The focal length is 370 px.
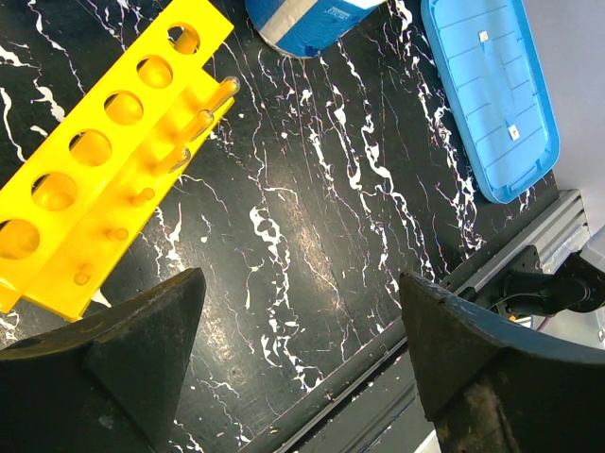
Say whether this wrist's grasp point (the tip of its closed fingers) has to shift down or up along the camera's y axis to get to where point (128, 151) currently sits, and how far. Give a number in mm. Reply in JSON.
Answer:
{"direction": "up", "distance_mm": 67}

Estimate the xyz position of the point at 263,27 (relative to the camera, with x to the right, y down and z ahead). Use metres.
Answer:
(-0.040, -0.198, 0.358)

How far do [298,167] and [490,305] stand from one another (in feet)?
1.208

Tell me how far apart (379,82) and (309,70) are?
103mm

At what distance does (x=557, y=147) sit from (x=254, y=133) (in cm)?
56.8

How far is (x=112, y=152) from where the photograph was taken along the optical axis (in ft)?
0.717

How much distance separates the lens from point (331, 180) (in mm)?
412

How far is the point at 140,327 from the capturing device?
3.64 inches

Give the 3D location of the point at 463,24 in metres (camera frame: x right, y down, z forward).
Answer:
(0.234, -0.302, 0.533)

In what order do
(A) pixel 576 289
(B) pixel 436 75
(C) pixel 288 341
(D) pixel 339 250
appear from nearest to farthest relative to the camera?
(C) pixel 288 341
(D) pixel 339 250
(A) pixel 576 289
(B) pixel 436 75

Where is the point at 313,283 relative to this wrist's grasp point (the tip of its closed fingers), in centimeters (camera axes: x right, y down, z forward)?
(1.2, 3.8, 24.7)

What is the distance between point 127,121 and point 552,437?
271 millimetres

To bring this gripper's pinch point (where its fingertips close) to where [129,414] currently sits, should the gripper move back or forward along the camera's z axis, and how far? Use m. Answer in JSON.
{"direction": "back", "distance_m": 0.063}

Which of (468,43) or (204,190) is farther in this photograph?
(468,43)

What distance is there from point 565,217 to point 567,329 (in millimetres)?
210

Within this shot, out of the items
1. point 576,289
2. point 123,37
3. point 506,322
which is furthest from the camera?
point 576,289

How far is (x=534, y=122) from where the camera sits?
62.3cm

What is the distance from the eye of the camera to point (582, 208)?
28.76 inches

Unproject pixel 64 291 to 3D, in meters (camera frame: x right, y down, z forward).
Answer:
(-0.176, 0.045, 0.268)

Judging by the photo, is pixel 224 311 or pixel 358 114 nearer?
pixel 224 311

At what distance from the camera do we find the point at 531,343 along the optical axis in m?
0.075

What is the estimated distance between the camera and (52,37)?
0.281 m

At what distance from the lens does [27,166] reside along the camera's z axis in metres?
0.197

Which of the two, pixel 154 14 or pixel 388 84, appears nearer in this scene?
pixel 154 14

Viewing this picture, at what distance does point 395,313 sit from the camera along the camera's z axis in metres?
0.458

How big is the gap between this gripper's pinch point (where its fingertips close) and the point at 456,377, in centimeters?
7.2

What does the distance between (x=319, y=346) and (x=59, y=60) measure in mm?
350
